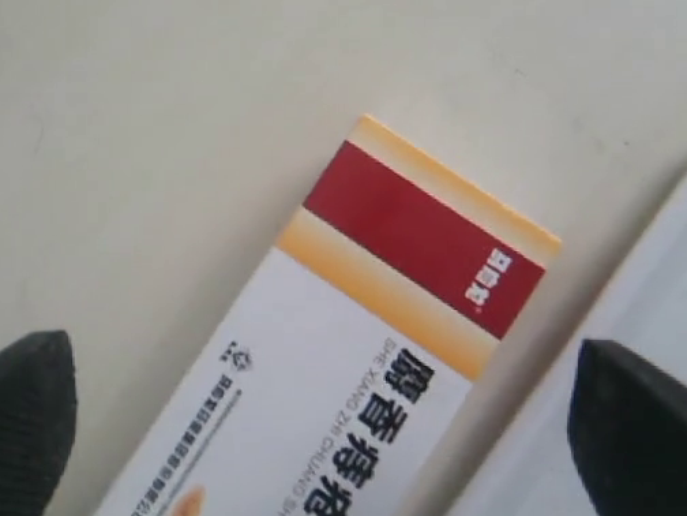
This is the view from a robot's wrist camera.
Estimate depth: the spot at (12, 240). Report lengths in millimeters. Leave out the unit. 202
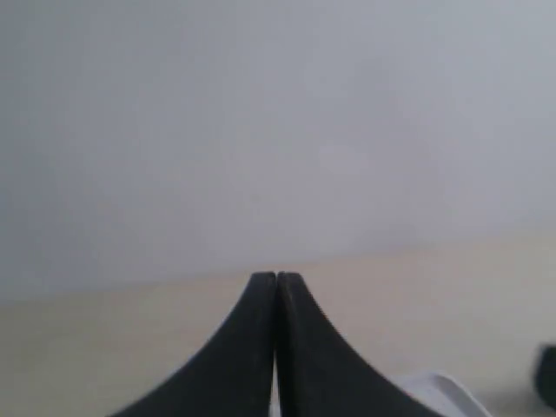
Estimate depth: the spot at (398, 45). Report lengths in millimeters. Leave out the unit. 650
